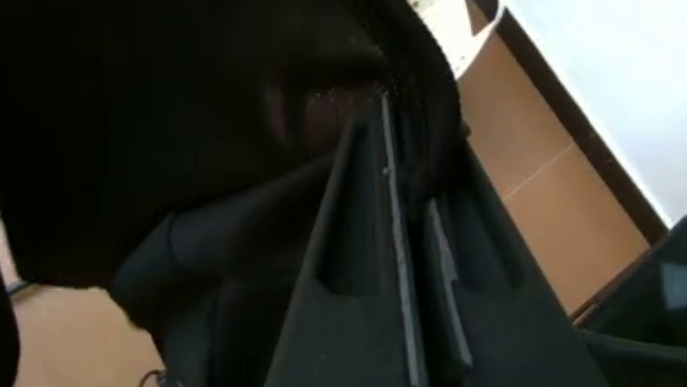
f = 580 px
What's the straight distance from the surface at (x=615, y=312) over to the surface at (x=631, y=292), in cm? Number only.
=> 2.2
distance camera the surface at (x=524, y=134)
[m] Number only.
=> 1.466
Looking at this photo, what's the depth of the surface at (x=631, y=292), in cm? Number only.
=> 45.6
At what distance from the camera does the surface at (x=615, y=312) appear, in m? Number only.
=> 0.451
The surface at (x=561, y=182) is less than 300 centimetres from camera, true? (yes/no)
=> Yes
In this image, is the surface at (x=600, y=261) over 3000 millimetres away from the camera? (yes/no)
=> No
